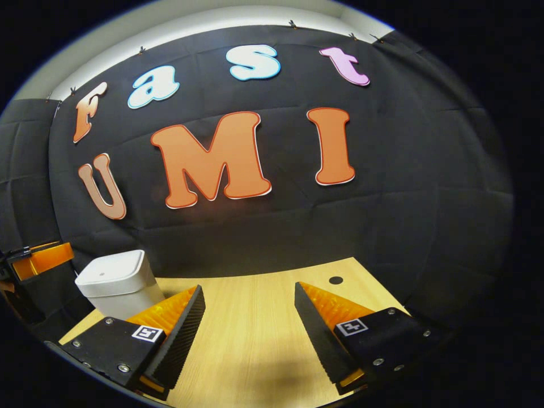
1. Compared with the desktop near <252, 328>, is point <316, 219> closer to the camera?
nope
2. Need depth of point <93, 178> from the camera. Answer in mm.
367
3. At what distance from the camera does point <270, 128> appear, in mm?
429
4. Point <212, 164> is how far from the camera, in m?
0.434
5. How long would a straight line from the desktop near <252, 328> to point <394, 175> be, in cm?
63.1
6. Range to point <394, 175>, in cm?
49.4
